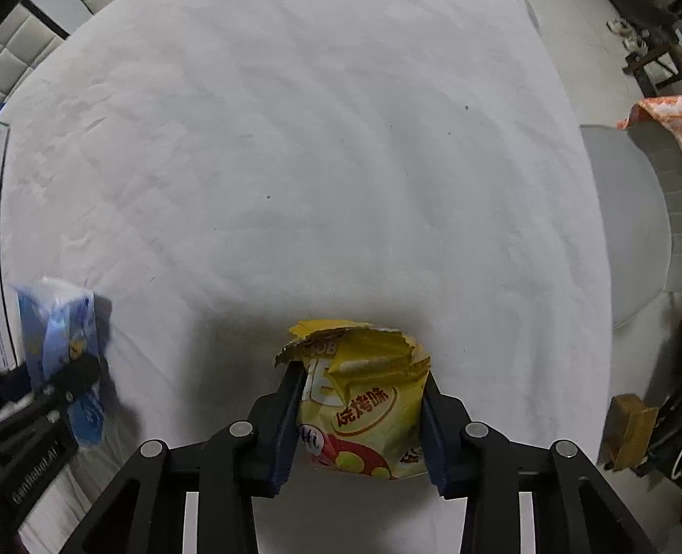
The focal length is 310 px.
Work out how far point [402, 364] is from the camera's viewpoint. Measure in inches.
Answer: Roughly 3.6 in.
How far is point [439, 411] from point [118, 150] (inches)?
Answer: Roughly 7.6 in in a straight line.
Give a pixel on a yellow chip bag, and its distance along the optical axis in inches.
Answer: [360, 401], 3.5 in
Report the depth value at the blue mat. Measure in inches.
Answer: This photo doesn't show any blue mat.
